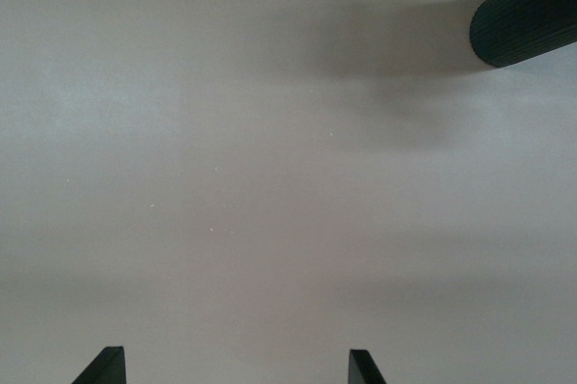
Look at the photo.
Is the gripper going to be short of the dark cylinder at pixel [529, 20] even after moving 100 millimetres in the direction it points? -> yes
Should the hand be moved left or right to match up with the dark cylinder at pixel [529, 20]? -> right
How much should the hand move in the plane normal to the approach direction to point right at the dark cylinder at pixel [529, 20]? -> 283 millimetres to the right, 238 millimetres up
